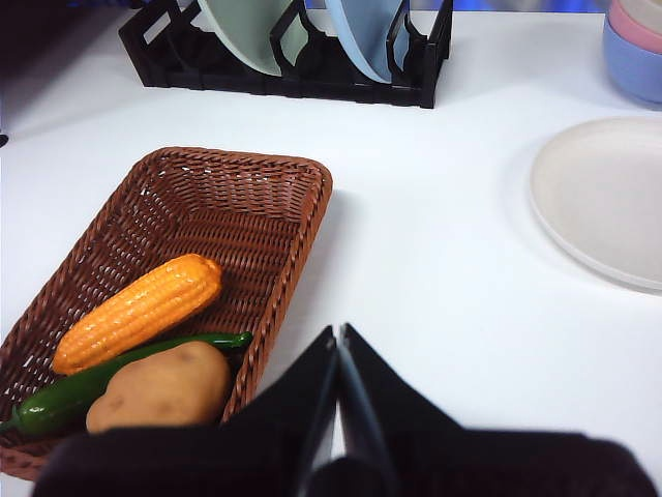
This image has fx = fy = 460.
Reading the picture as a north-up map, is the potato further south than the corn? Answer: Yes.
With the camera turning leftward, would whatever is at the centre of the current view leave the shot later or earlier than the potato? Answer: Earlier.
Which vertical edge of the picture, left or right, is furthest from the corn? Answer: Right.
